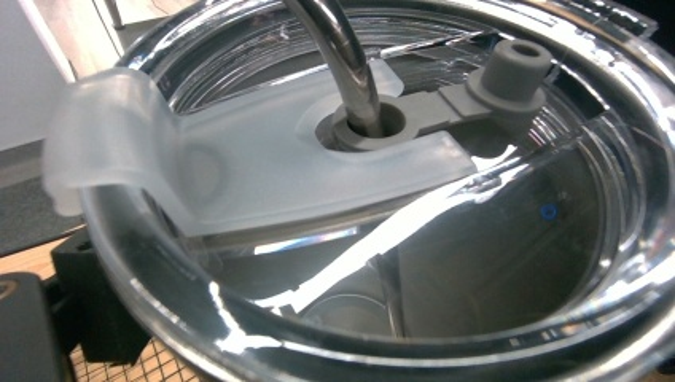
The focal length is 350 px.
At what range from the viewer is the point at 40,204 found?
1.330 meters

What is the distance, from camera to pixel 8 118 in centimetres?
142.1

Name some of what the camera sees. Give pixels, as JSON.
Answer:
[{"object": "bent metal straw", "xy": [343, 54]}, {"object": "clear lid", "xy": [319, 159]}]

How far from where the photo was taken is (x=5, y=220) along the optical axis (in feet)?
4.169

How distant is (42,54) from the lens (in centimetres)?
140.6

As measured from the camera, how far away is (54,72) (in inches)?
57.49

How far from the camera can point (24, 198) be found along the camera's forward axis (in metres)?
1.353

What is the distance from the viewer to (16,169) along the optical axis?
1.466 m

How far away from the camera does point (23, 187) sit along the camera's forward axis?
1.395 m
